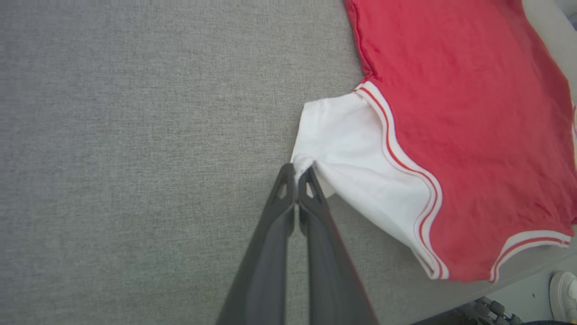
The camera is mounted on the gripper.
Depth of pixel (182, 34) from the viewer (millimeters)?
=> About 157 millimeters
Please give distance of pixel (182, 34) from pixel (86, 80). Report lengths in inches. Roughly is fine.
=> About 3 inches
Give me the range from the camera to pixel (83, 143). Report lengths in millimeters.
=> About 126 millimeters
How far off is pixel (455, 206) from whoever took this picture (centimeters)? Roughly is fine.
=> About 18 centimeters
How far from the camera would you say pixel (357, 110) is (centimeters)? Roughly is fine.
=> About 17 centimeters
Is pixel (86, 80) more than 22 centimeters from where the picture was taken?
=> No
